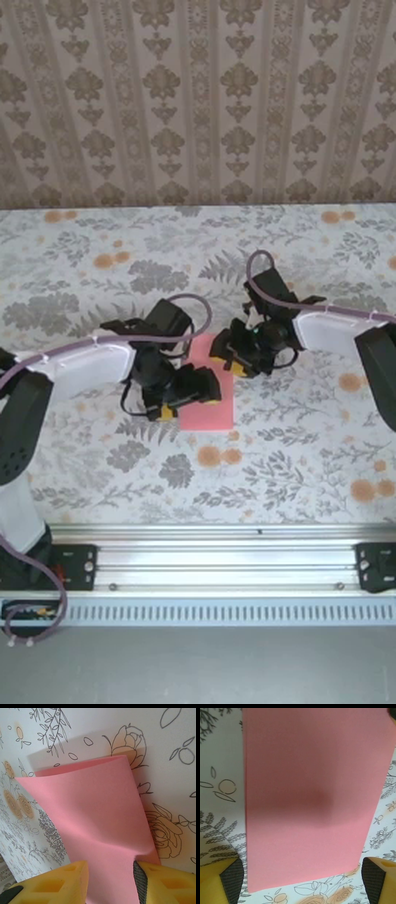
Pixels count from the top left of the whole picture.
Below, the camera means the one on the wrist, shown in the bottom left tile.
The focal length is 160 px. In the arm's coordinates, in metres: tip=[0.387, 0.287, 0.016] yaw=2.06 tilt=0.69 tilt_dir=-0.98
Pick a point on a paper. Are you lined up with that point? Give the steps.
Paper: pixel (94, 810)
Where the gripper would land if it went straight down: (121, 859)
Gap right in the picture ~ -0.015 m
Gap up in the picture ~ 0.032 m
Picture right, in the arm's axes = (cos(yaw), sin(yaw)) = (cos(2.06), sin(2.06)) = (-0.470, 0.883)
Picture up, in the arm's axes = (-sin(yaw), cos(yaw)) = (-0.883, -0.470)
Move = gap right * picture right + gap up * picture up = -0.015 * (-0.470, 0.883) + 0.032 * (-0.883, -0.470) = (-0.021, -0.028) m
Target = tip + move = (0.387, 0.287) + (-0.021, -0.028) = (0.366, 0.259) m
Distance to move = sqrt((-0.021)**2 + (-0.028)**2) = 0.035 m
Lined up (within 0.02 m)? 0.035 >= 0.02, so no
